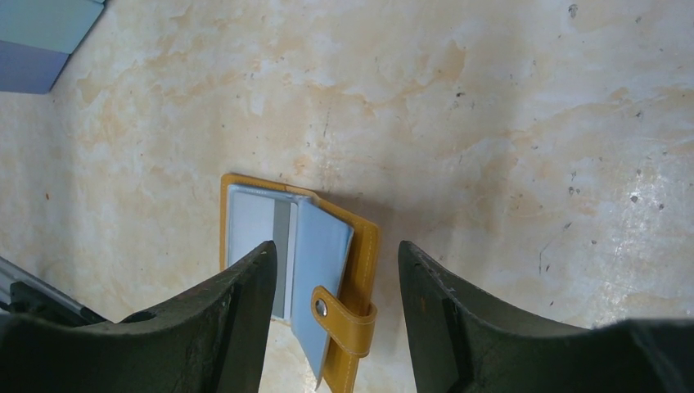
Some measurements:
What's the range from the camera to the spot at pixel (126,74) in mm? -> 316 mm
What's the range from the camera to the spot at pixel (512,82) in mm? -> 177 mm
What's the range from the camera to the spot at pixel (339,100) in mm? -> 222 mm
